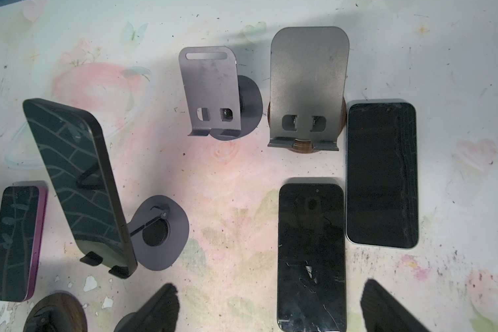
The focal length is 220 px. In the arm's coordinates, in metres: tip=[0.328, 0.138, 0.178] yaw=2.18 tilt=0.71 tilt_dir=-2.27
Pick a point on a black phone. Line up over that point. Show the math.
Black phone: pixel (310, 271)
Going straight down, the gripper lands at: (295, 245)
Offset right in the image ≈ 0.016 m
Offset up in the image ≈ -0.024 m
Image right, in the arm's axes = (cos(yaw), sin(yaw)) = (cos(2.18), sin(2.18)) = (-0.572, 0.820)
Image up, in the arm's axes = (-sin(yaw), cos(yaw)) = (-0.820, -0.572)
Move = offset right × image right + offset up × image up = 0.016 × (-0.572, 0.820) + (-0.024) × (-0.820, -0.572) = (0.011, 0.027) m
Target = tip + move = (0.328, 0.138) + (0.011, 0.027) = (0.339, 0.165) m
Length of the move = √(0.011² + 0.027²) = 0.029 m
Lined up already (within 0.02 m)? 0.029 ≥ 0.02, so no
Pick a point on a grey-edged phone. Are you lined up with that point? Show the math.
Grey-edged phone: pixel (66, 131)
Going straight down, the gripper lands at: (295, 245)
Offset right in the image ≈ -0.147 m
Offset up in the image ≈ 0.085 m
Image right, in the arm's axes = (cos(yaw), sin(yaw)) = (cos(2.18), sin(2.18)) = (-0.572, 0.820)
Image up, in the arm's axes = (-sin(yaw), cos(yaw)) = (-0.820, -0.572)
Move = offset right × image right + offset up × image up = -0.147 × (-0.572, 0.820) + 0.085 × (-0.820, -0.572) = (0.014, -0.169) m
Target = tip + move = (0.328, 0.138) + (0.014, -0.169) = (0.342, -0.031) m
Length of the move = √(0.014² + (-0.169)²) = 0.170 m
Lined up (within 0.02 m)? 0.170 ≥ 0.02, so no
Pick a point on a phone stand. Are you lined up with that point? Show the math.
Phone stand: pixel (225, 102)
Going straight down, the gripper lands at: (295, 245)
Offset right in the image ≈ -0.064 m
Offset up in the image ≈ 0.139 m
Image right, in the arm's axes = (cos(yaw), sin(yaw)) = (cos(2.18), sin(2.18)) = (-0.572, 0.820)
Image up, in the arm's axes = (-sin(yaw), cos(yaw)) = (-0.820, -0.572)
Move = offset right × image right + offset up × image up = -0.064 × (-0.572, 0.820) + 0.139 × (-0.820, -0.572) = (-0.077, -0.132) m
Target = tip + move = (0.328, 0.138) + (-0.077, -0.132) = (0.251, 0.006) m
Length of the move = √((-0.077)² + (-0.132)²) = 0.153 m
Lined up (within 0.02 m)? 0.153 ≥ 0.02, so no
